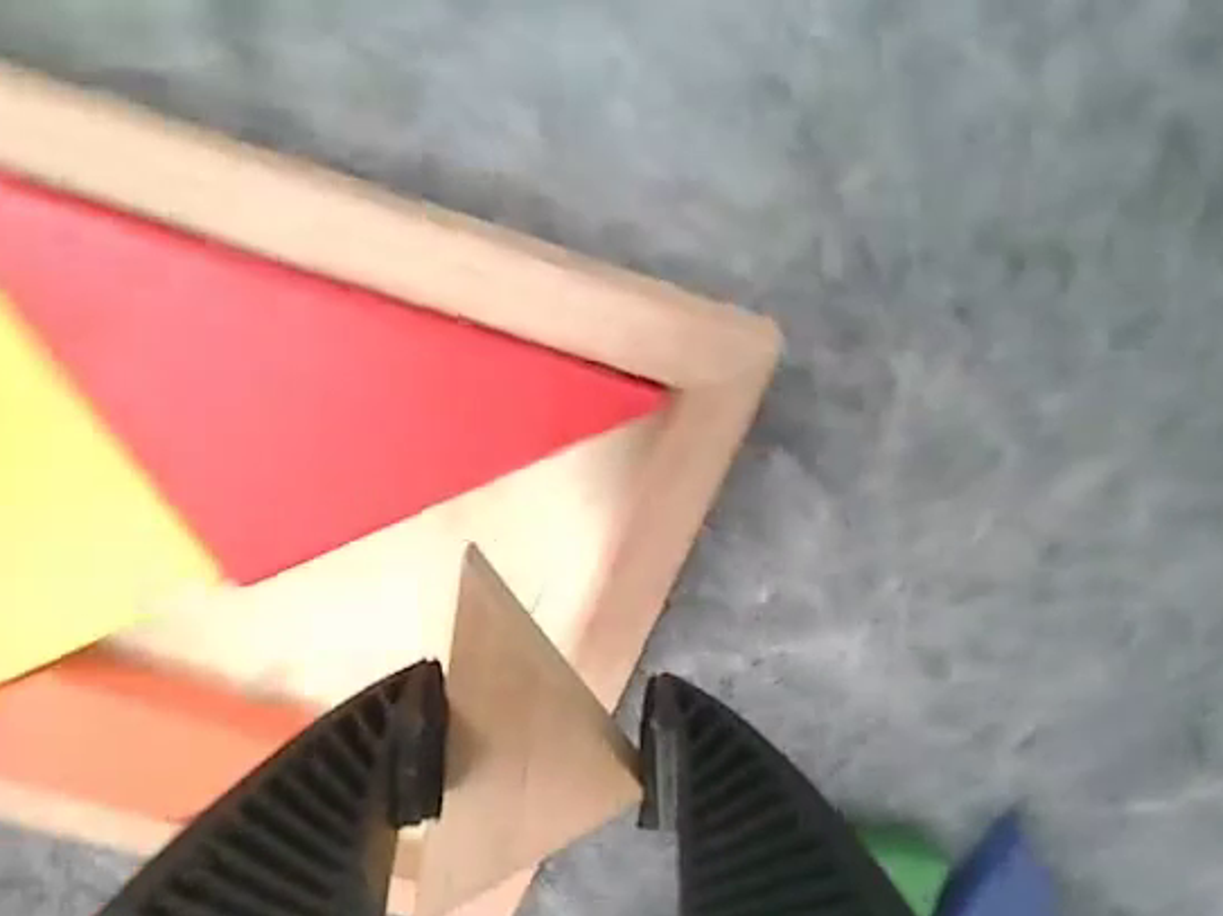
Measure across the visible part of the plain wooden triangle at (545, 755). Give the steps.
Physical span ≈ 2.4 cm
Endpoints: (451, 734), (638, 776)
Apparent span = √((638 - 451)² + (776 - 734)²) = 192 px
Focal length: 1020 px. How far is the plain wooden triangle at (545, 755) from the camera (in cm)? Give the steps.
Distance from the camera = focal length × physical span / apparent span = 1020 × 2.4 / 192 = 12.8 cm
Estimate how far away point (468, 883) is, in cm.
12.8
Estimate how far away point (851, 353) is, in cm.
13.8
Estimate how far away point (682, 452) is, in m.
0.139
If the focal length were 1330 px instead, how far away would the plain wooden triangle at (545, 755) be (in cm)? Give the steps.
Distance from the camera = focal length × physical span / apparent span = 1330 × 2.4 / 192 = 16.6 cm
